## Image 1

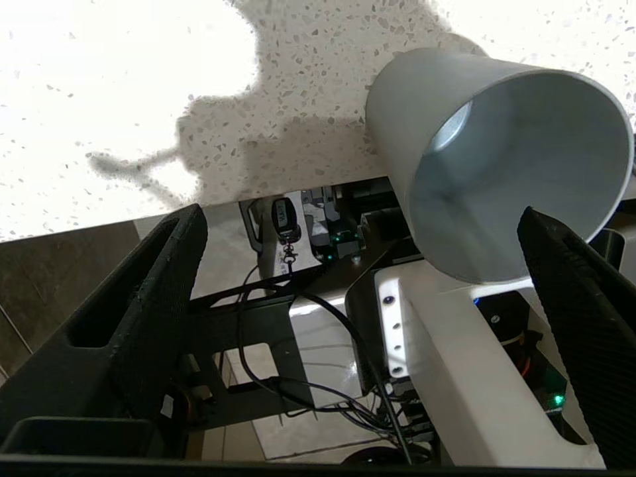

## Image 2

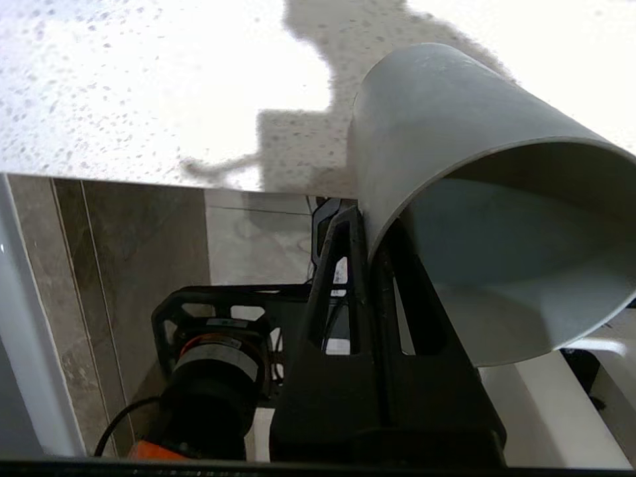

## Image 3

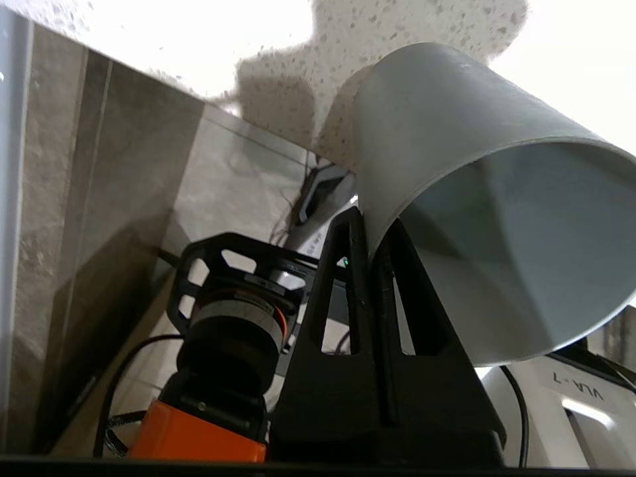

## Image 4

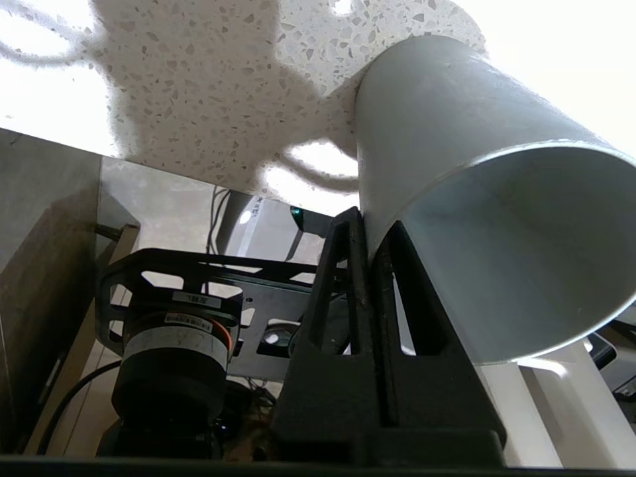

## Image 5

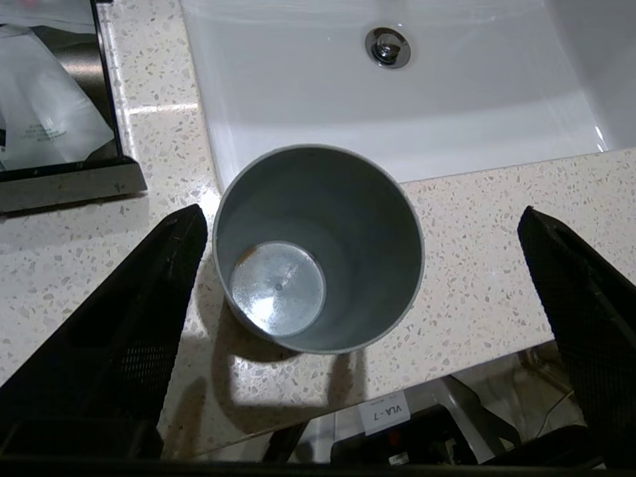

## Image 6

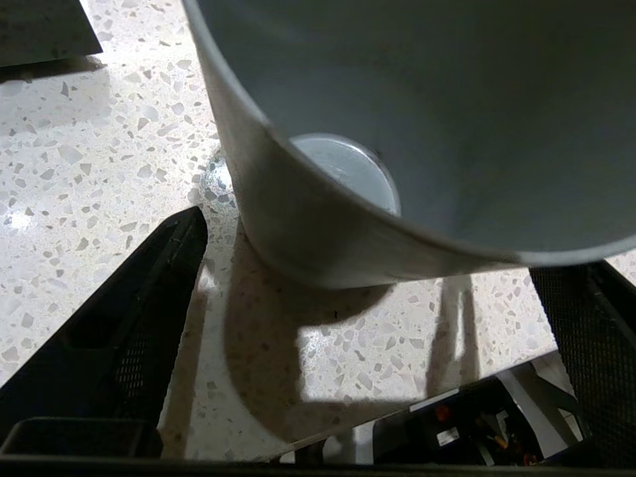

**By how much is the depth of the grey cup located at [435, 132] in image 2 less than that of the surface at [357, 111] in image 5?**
35.9 cm

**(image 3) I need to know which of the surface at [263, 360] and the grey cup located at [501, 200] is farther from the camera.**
the surface at [263, 360]

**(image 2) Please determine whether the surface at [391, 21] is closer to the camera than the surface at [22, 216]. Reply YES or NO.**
YES

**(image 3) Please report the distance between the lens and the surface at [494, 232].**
around 17.3 cm

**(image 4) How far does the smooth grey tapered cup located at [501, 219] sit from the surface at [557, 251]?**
around 3.1 cm

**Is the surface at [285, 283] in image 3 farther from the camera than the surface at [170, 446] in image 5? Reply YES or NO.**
YES

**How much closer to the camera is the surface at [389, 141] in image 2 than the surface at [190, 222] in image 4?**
106.6 cm

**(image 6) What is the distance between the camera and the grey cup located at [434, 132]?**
around 13.4 cm

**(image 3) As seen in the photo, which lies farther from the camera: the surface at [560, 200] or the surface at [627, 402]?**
the surface at [627, 402]

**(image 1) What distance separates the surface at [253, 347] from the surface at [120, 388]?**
around 31.7 cm

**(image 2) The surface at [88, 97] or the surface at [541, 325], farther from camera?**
the surface at [88, 97]

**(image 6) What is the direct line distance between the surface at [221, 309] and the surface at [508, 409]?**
around 82.1 cm

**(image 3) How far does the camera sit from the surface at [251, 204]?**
around 115.8 cm

